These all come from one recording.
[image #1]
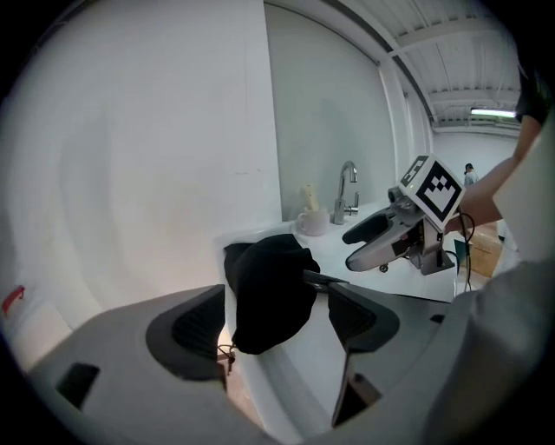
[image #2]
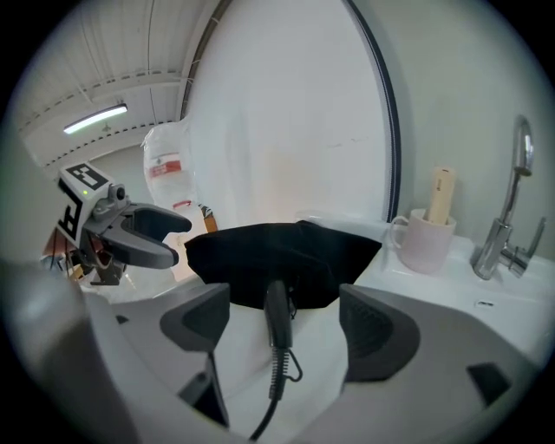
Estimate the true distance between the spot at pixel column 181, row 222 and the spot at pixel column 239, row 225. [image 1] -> 18.0 cm
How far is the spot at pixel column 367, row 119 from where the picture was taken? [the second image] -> 21.7 cm
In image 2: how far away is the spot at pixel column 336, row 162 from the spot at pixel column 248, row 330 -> 39.6 cm
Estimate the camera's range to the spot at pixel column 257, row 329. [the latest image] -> 14.9 cm
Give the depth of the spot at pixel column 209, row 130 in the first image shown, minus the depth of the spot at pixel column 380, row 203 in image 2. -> 5.5 cm
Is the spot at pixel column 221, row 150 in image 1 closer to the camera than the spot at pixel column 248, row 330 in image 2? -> Nope
